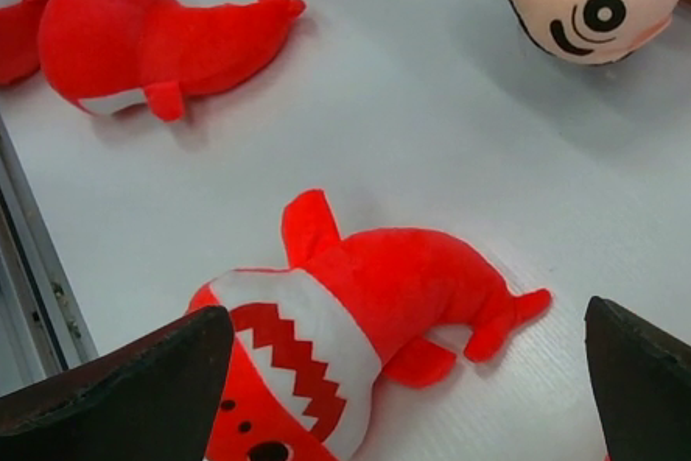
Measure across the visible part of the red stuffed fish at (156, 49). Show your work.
True size ≈ 17.6 cm
Endpoints: (39, 35), (267, 63)
Size in pixels = sqrt((267 - 39)^2 + (63 - 35)^2) = 230 px
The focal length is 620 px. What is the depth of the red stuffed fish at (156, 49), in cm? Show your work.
Depth = focal length * true size / size in pixels = 620 * 17.6 / 230 = 47.4 cm
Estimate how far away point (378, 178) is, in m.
0.444
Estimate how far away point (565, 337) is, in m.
0.362
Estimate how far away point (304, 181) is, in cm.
46.1
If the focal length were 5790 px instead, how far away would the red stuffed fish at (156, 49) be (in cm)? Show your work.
Depth = focal length * true size / size in pixels = 5790 * 17.6 / 230 = 443.1 cm
